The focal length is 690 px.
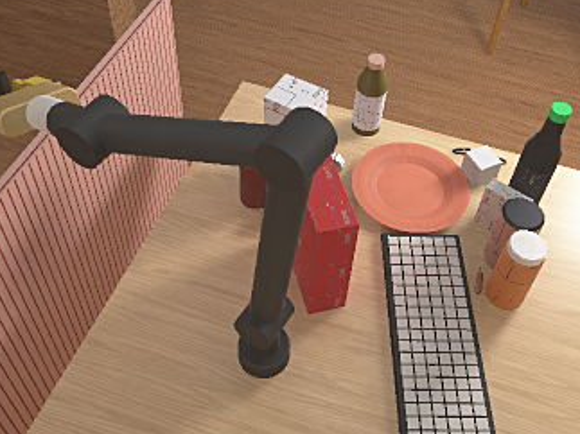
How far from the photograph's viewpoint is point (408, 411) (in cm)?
95.5

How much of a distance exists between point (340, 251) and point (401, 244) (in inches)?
8.36

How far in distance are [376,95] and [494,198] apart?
27.9cm

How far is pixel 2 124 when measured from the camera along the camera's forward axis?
2.651ft

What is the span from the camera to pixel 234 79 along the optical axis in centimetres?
237.5

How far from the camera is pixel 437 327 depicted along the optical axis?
1036mm

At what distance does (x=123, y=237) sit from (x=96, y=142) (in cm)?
72.6

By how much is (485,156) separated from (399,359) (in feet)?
1.380

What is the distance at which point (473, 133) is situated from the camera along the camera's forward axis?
2254 millimetres

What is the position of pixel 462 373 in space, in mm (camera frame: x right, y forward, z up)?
(246, 991, -223)

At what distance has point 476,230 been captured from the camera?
46.15 inches

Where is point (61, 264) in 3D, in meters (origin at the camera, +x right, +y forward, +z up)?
(-0.389, 1.215, -0.080)

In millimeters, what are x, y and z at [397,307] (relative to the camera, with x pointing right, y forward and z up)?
(164, 1055, -137)

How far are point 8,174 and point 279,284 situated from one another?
453 mm

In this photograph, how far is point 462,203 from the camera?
1.191 metres

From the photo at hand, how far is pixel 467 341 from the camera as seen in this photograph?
102.6 centimetres

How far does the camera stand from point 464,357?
39.75 inches
